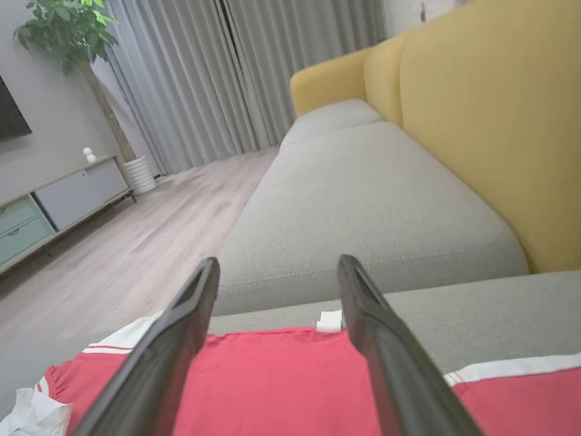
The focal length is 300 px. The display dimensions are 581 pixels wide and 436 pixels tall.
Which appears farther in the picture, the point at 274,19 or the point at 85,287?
the point at 274,19

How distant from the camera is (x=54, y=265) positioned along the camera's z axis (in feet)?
6.283

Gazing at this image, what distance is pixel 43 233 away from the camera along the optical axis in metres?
1.946

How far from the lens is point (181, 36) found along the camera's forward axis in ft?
10.752

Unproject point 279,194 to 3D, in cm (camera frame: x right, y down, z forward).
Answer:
(-3.1, -6.2, 80.4)

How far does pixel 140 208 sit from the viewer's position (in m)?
2.676

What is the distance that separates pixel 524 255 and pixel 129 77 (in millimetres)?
4132

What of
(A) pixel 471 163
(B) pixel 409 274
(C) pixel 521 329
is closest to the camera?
(C) pixel 521 329

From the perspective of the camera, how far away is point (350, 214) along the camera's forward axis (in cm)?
58.8

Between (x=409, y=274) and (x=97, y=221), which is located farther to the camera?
(x=97, y=221)

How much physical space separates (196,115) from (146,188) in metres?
1.092

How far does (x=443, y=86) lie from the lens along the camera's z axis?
2.625 ft

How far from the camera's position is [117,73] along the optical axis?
11.394 ft

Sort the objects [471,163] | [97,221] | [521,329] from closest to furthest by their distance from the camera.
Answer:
[521,329], [471,163], [97,221]

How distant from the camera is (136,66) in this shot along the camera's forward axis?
11.276ft

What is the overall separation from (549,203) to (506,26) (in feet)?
0.961

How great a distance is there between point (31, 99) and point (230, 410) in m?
3.230

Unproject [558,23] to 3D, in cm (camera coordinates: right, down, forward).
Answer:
(32.8, -23.8, 37.9)

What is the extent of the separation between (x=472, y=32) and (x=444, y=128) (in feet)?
0.801

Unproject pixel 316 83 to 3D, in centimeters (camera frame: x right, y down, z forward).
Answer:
(21.0, -109.5, 253.1)

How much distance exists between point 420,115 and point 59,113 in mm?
3055

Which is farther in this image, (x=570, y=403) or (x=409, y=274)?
(x=409, y=274)

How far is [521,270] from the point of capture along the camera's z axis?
1.485 feet
